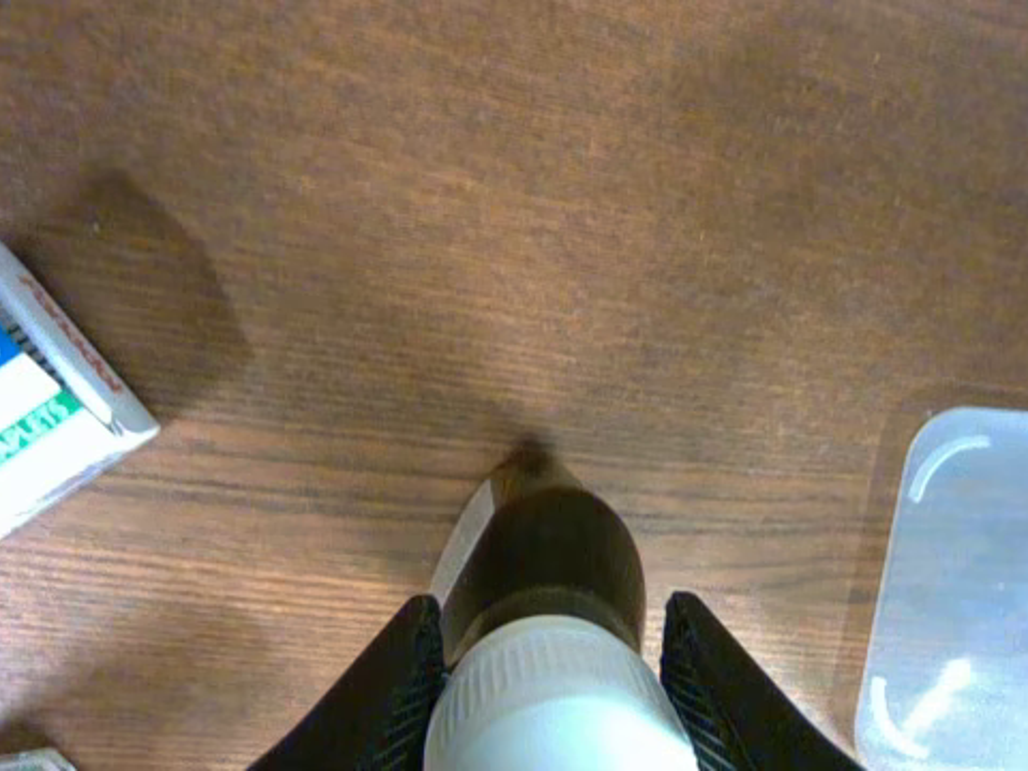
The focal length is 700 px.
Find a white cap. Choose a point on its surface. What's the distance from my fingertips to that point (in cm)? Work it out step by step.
Where the fingertips would meet: at (554, 633), depth ≈ 9.5 cm
White cap: at (551, 705), depth ≈ 6.9 cm
Ahead = object depth - fingertip depth = 6.9 - 9.5 = -2.6 cm
Right of the fingertips ≈ 0.0 cm
Down from the fingertips ≈ -0.2 cm
Total distance = sqrt(ahead^2 + right^2 + down^2) = sqrt((-2.6)^2 + 0.0^2 + (-0.2)^2) = 2.6 cm
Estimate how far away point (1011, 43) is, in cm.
20.6
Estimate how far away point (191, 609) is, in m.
0.167
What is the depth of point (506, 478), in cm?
17.6
